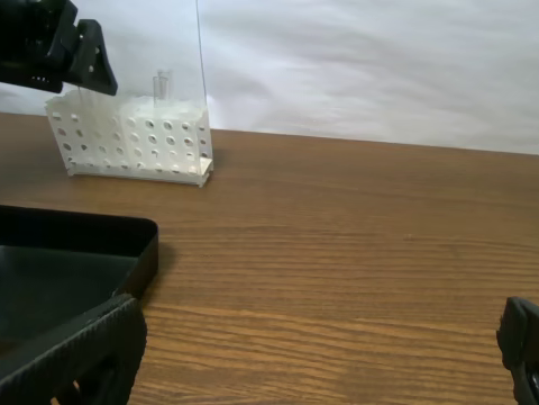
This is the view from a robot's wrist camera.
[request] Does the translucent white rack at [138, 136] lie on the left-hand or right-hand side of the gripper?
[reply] left
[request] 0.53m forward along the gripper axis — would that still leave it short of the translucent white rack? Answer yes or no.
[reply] no
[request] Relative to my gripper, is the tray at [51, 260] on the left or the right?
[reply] left
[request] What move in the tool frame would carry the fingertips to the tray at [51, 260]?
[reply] left by 0.255m; down by 0.132m; forward by 0.197m
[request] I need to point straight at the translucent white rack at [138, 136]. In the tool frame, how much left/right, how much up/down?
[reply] left by 0.225m; down by 0.061m
